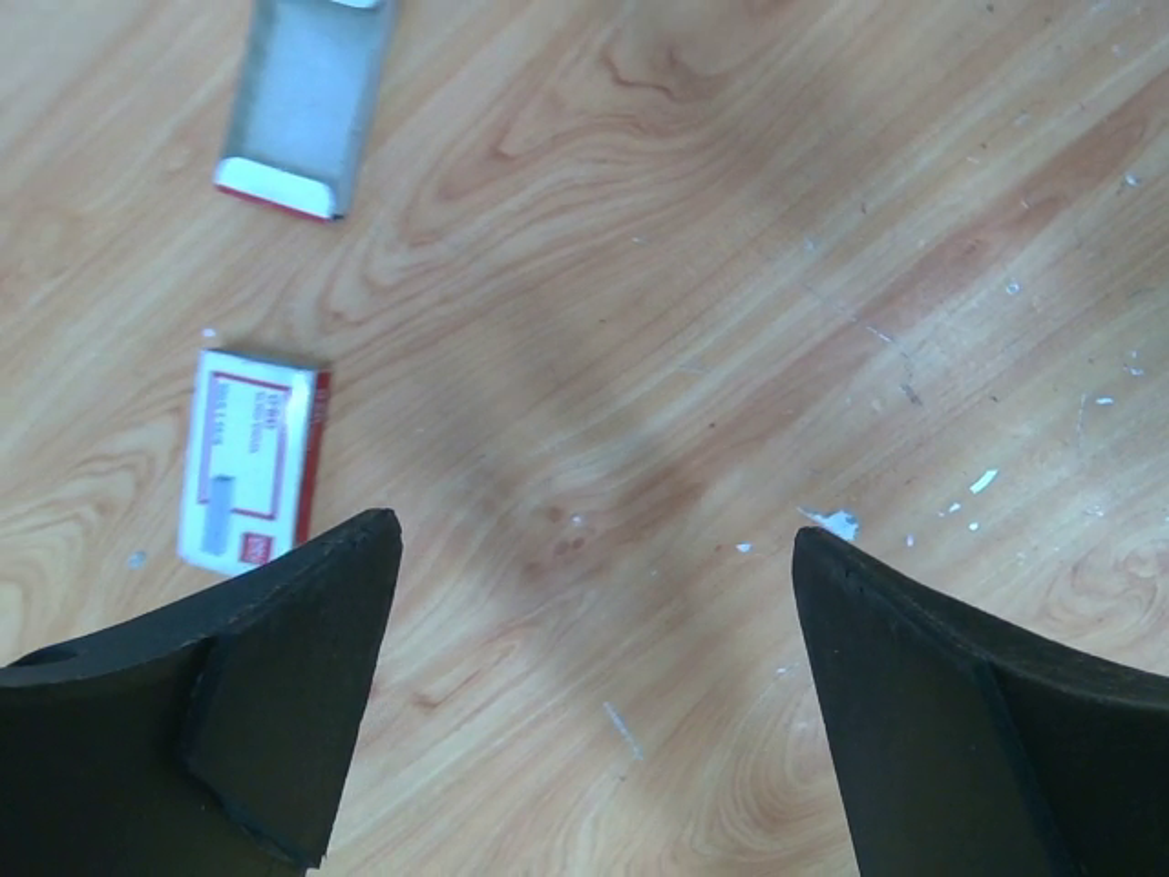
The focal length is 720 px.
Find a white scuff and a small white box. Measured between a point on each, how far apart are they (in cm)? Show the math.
White scuff: pixel (846, 519), depth ≈ 21.0 cm
Small white box: pixel (258, 410), depth ≈ 21.6 cm
Gap across the image ≈ 18.0 cm
Depth gap = 21.6 - 21.0 = 0.6 cm
Distance = sqrt(gap across the image^2 + depth gap^2) = sqrt(18.0^2 + 0.6^2) = 18.0 cm
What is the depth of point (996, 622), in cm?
9.4
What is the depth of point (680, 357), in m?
0.211
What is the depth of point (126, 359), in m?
0.236
